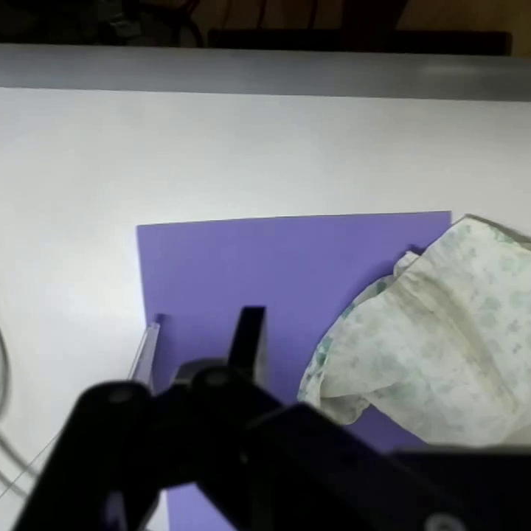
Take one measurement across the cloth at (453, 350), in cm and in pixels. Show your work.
Physical size ≈ 18.7 cm
Edges: (423, 439), (496, 227)
Apparent size = √((496 - 423)² + (439 - 227)²) = 224 px
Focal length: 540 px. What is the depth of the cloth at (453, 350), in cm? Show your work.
Distance from the camera = focal length × physical size / apparent size = 540 × 18.7 / 224 = 45.1 cm
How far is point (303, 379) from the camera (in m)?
0.461
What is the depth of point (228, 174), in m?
0.438
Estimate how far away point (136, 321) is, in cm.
46.3
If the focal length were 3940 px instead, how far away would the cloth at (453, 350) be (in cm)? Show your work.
Distance from the camera = focal length × physical size / apparent size = 3940 × 18.7 / 224 = 328.9 cm
